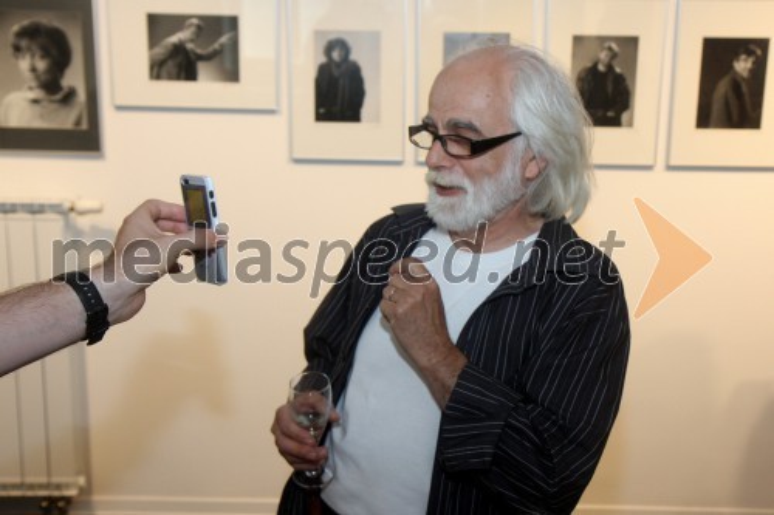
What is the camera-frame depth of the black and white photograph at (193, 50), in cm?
201.6
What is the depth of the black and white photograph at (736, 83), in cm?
203.9
